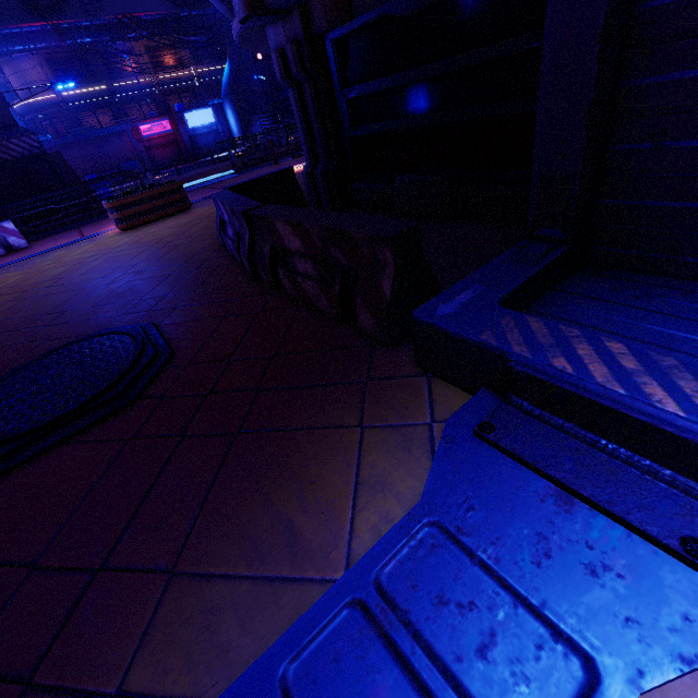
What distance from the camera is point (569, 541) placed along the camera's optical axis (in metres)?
1.40

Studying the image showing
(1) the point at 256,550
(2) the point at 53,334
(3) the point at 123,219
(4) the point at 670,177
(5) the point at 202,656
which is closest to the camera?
(5) the point at 202,656

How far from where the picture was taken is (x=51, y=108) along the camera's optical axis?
37000 mm

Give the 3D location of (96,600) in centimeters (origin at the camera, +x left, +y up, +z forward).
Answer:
(123, -123, 170)

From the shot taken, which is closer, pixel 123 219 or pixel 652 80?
pixel 652 80

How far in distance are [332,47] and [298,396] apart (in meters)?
5.89

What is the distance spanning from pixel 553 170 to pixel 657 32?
2.64 ft

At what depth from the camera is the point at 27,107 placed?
3653cm

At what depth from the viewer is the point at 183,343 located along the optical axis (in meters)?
3.71

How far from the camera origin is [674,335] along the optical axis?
2.05m

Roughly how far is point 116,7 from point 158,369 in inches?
1095

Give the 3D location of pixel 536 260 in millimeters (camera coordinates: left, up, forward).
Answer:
(-1417, 674, 2645)

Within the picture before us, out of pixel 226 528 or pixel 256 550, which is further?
pixel 226 528

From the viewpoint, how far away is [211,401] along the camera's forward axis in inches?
110

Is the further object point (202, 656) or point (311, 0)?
point (311, 0)

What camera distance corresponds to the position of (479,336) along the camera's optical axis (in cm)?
204

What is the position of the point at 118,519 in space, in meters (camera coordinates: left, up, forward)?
(1.36, -1.01, 2.06)

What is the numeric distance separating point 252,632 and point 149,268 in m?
6.43

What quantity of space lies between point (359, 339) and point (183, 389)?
5.17 feet

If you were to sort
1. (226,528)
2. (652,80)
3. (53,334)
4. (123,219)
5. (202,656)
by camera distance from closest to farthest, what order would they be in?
(202,656), (226,528), (652,80), (53,334), (123,219)

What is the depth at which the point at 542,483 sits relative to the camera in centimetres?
159

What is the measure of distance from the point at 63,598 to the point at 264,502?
1.05 meters

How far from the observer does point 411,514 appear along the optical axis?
1.65 meters
